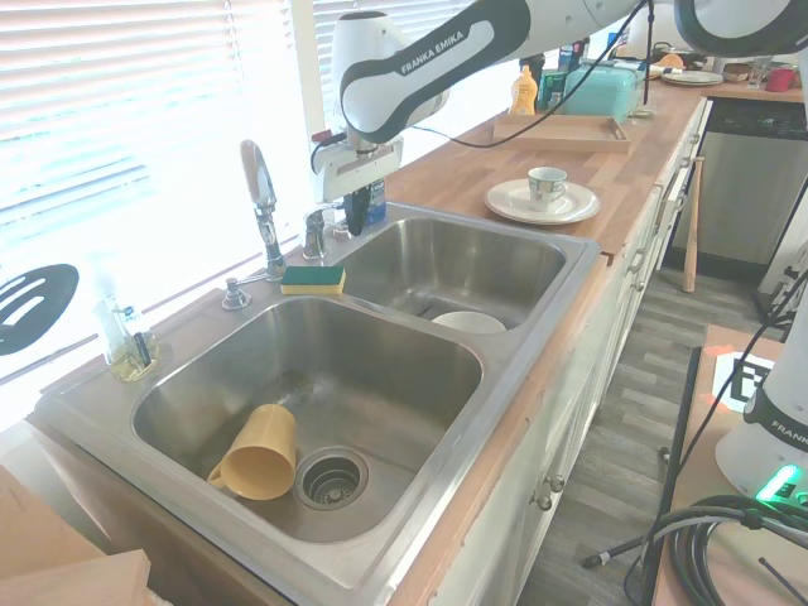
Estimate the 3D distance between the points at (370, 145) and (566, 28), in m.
0.329
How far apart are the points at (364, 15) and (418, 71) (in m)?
0.169
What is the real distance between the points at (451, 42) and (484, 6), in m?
0.047
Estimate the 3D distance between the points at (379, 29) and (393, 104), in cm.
14.5
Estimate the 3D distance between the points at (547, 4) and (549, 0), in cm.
0.4
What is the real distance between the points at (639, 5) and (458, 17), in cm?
18.3
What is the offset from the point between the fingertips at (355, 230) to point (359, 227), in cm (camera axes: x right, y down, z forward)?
0.8, -0.2, -1.4
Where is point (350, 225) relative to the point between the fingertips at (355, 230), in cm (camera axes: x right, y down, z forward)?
-0.8, -0.7, -1.3
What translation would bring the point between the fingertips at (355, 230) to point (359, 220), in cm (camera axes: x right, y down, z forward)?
0.9, -1.4, -2.4
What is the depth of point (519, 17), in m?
0.510
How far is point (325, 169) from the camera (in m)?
0.740
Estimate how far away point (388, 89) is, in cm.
59.1
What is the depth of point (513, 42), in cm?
52.5
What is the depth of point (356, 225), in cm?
87.7
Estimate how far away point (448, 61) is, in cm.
55.2
